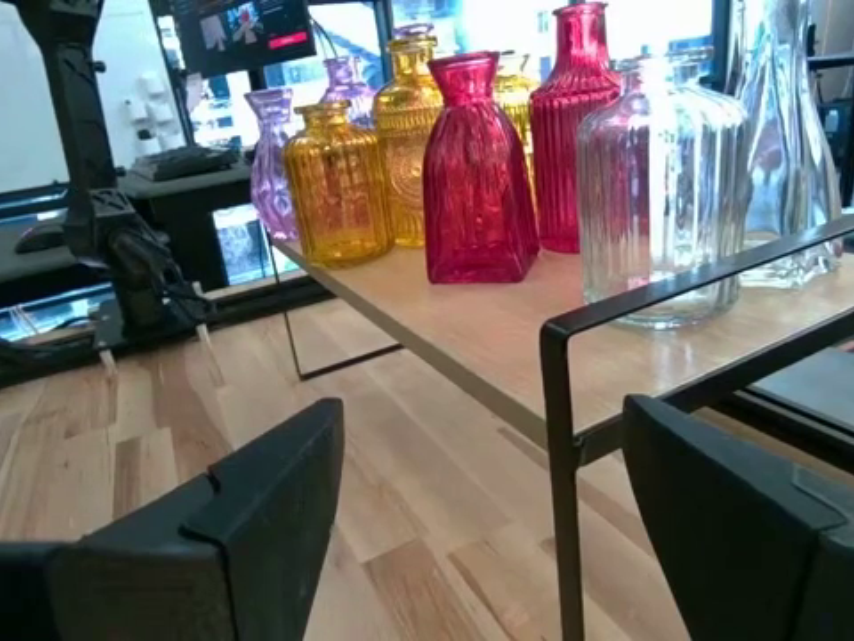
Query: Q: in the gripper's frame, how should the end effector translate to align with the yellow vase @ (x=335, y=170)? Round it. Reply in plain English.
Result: The alignment correction needed for the yellow vase @ (x=335, y=170) in the tool frame is 7 centimeters to the left and 2 centimeters up.
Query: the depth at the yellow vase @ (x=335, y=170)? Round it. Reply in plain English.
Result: Along the camera's viewing axis, the yellow vase @ (x=335, y=170) is 34 centimeters out.
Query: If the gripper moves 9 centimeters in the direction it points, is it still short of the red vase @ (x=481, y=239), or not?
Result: Yes.
